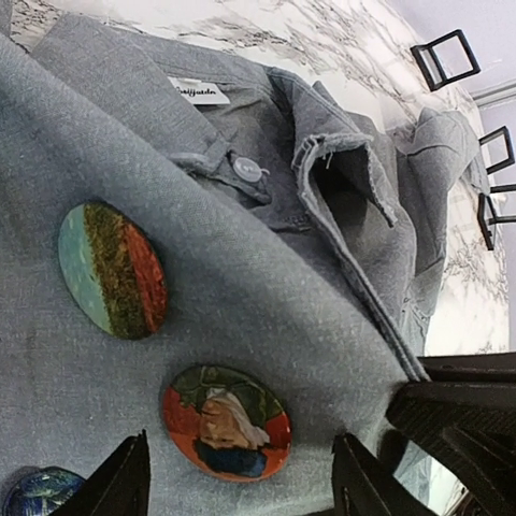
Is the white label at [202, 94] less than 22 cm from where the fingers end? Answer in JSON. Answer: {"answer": true}
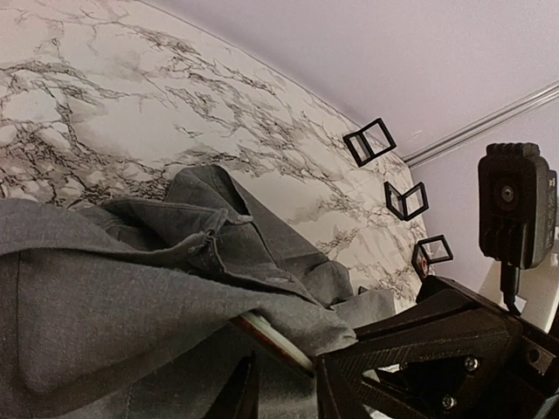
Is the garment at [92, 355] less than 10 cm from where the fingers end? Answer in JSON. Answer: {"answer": true}
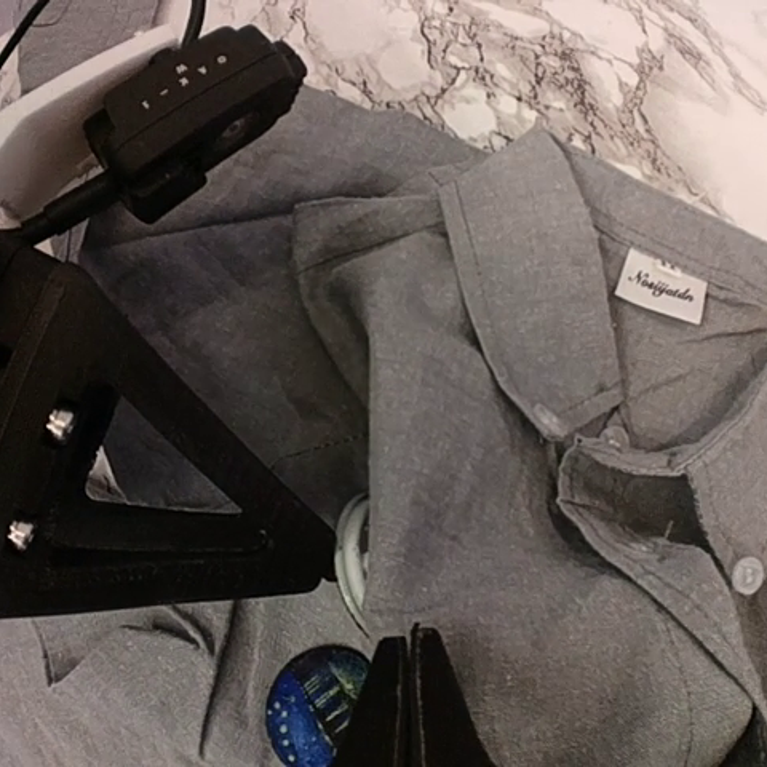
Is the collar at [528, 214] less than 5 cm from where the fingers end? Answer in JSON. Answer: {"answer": false}
